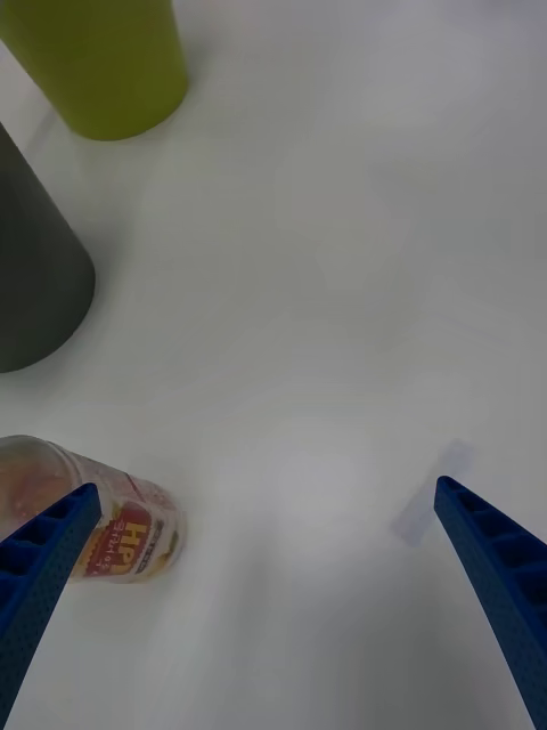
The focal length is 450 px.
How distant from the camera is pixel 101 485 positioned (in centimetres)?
22.0

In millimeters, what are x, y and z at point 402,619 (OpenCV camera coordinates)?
(84, 161, 284)

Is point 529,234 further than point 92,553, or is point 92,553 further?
point 529,234

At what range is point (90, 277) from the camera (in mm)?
411

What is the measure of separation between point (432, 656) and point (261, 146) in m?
0.46

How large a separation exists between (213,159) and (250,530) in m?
0.36

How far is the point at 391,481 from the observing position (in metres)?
0.32

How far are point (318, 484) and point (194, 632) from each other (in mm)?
130

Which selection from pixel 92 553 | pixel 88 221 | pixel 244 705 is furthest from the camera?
pixel 88 221

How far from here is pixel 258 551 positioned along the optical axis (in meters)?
0.31

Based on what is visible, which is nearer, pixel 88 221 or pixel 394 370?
pixel 394 370

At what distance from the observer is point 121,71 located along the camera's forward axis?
43.1 cm

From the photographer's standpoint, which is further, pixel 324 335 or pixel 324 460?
pixel 324 335

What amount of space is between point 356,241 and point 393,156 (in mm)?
102

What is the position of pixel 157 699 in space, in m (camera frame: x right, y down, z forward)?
(-0.074, 0.217, 0.289)

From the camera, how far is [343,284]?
1.246 ft

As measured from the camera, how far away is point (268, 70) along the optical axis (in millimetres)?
496

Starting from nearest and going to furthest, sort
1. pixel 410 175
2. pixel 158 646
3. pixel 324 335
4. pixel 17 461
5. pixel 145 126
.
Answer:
pixel 17 461 → pixel 158 646 → pixel 324 335 → pixel 410 175 → pixel 145 126

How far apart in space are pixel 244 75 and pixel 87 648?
1.852ft

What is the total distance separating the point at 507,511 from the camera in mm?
298

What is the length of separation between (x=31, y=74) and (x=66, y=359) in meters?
0.30

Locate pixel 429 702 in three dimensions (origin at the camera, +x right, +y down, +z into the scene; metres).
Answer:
(0.094, 0.201, 0.266)

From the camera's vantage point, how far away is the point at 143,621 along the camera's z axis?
0.31 m
